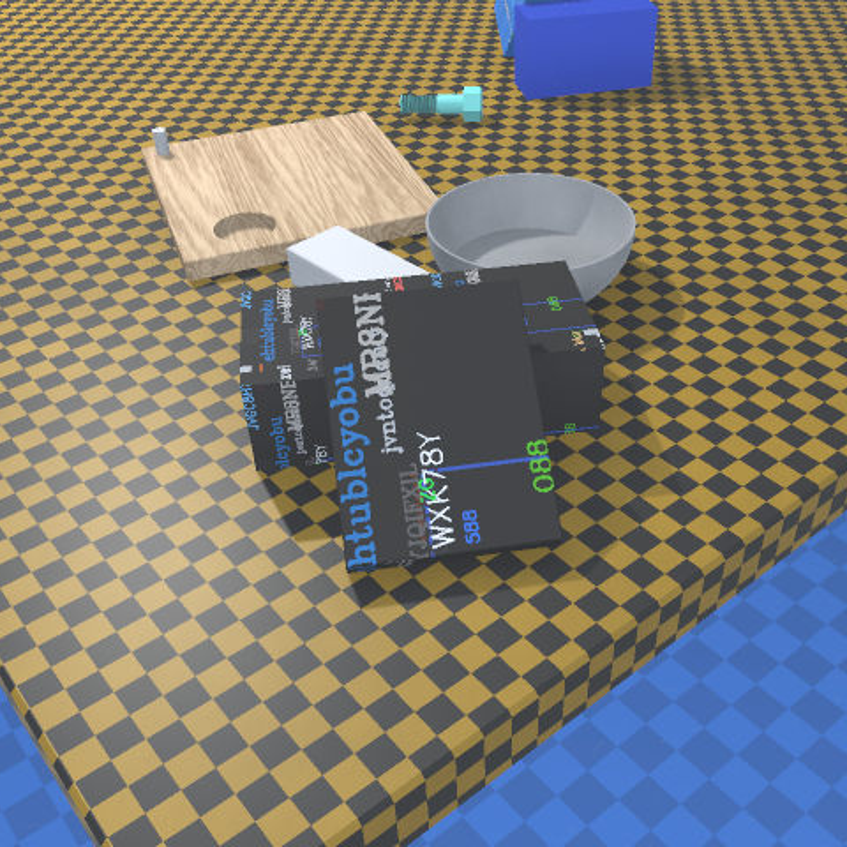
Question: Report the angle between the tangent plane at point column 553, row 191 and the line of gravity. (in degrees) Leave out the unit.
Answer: 11

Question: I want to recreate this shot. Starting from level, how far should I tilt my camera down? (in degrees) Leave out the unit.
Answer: 39

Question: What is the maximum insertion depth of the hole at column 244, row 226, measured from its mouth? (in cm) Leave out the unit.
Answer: 0.7

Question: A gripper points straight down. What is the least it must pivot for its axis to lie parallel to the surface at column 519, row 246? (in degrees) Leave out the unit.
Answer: 90

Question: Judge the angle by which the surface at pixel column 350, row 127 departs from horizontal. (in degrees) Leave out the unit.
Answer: 0

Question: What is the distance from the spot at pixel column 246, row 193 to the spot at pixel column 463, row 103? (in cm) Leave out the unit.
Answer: 16.4

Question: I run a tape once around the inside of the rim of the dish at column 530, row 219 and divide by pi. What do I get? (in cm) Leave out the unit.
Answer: 9.7

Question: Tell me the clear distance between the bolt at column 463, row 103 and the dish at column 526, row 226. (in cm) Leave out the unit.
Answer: 13.9

